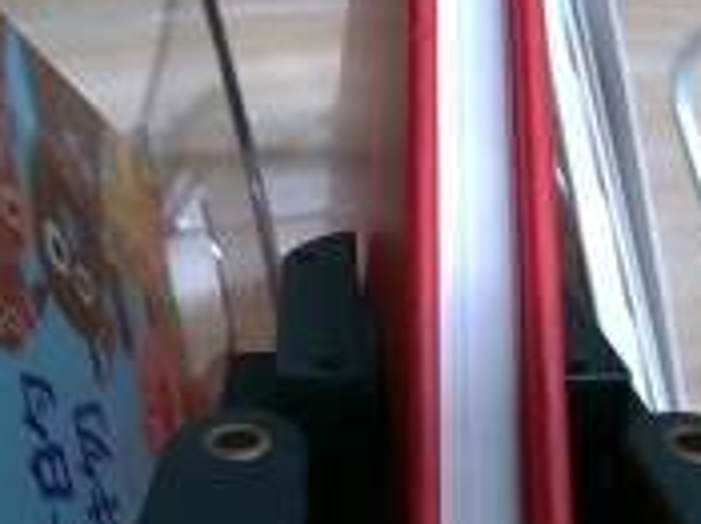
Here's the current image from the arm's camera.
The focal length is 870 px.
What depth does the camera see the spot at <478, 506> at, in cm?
7.1 cm
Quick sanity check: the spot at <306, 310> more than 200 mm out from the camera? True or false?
False
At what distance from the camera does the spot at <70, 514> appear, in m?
0.164 m
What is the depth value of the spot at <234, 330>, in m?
0.320 m
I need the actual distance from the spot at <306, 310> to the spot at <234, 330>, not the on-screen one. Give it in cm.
22.9 cm
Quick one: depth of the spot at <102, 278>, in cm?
22.2 cm
